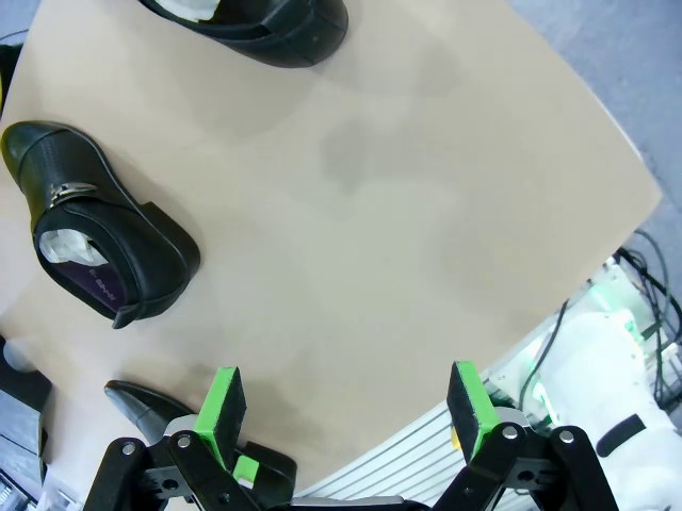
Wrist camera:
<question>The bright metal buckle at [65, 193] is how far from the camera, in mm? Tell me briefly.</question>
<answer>About 247 millimeters.</answer>
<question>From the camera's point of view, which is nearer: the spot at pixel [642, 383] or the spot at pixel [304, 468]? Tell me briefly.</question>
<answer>Should be the spot at pixel [642, 383].</answer>
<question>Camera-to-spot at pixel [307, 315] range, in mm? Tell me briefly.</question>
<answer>Looks like 351 millimeters.</answer>
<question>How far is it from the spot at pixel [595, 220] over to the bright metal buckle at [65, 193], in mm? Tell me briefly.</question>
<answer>432 millimeters or so.</answer>
